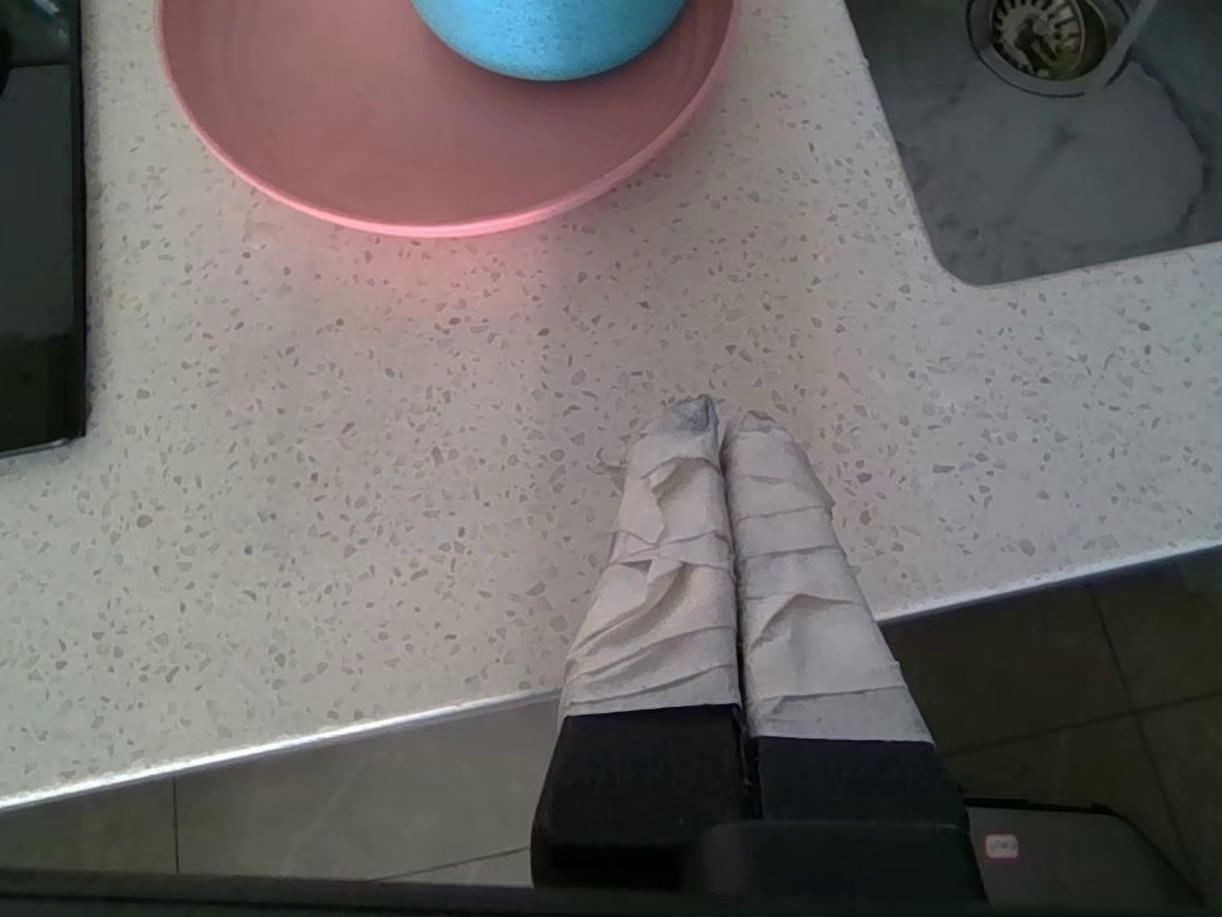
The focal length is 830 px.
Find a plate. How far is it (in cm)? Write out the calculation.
Position in the image: (387, 140)
Opposite edges: (187, 119), (691, 119)
Span in the image = 691 - 187 = 504 px
Real span ≈ 16.6 cm
Distance from the camera = focal length · real span / span in the image = 830 · 16.6 / 504 = 27.3 cm
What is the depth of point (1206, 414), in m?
0.275
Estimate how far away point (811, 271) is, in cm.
29.0
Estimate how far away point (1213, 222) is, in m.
0.297
